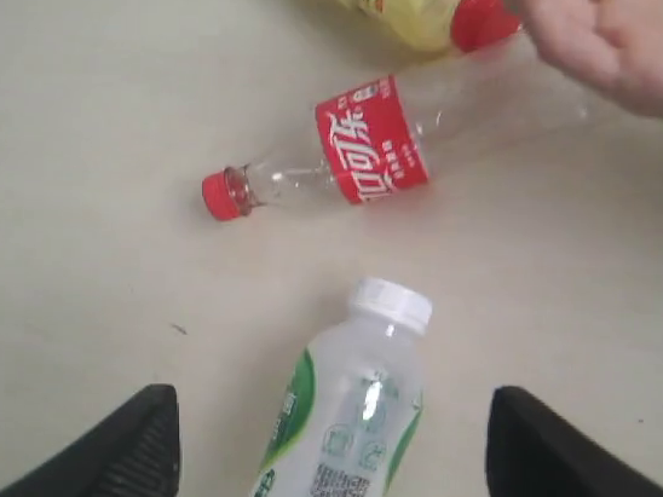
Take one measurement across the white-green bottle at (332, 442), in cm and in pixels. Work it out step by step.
Actual size ≈ 5.7 cm
Edges: (277, 419), (395, 468)
Size in the image = sqrt((395 - 277)^2 + (468 - 419)^2) = 128 px
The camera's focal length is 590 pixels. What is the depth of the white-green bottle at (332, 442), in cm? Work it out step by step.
Distance from the camera = focal length * actual size / size in the image = 590 * 5.7 / 128 = 26.3 cm
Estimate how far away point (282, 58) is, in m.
0.447
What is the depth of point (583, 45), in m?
0.216
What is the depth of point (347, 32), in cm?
43.2
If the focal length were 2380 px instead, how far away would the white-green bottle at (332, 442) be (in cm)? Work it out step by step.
Distance from the camera = focal length * actual size / size in the image = 2380 * 5.7 / 128 = 106.0 cm
